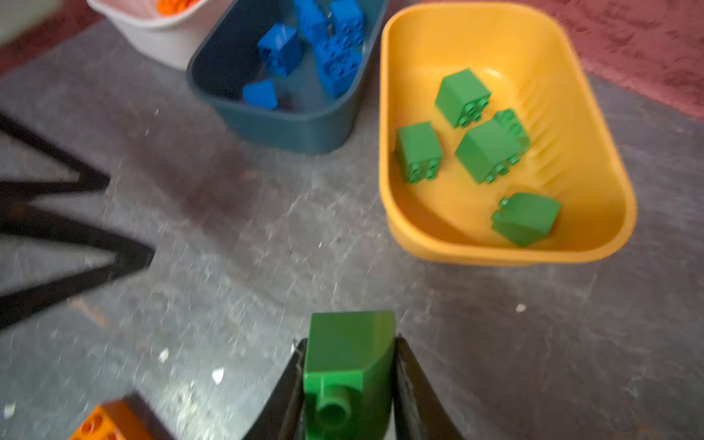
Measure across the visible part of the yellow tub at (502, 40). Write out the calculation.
Actual span ≈ 16.5 cm
Edges: (379, 134), (609, 133)
Apparent span = √((609 - 379)² + (134 - 133)²) = 230 px
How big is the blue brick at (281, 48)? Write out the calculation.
Actual span ≈ 5.2 cm
Edges: (266, 66), (296, 33)
Apparent span = √((296 - 266)² + (66 - 33)²) = 45 px
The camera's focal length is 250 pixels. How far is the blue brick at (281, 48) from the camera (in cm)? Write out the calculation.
Distance = focal length · actual span / apparent span = 250 · 5.2 / 45 = 28.9 cm
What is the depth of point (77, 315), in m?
0.212
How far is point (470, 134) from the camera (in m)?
0.223
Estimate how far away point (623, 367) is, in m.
0.178
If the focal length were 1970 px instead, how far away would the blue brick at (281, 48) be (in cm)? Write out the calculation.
Distance = focal length · actual span / apparent span = 1970 · 5.2 / 45 = 227.6 cm
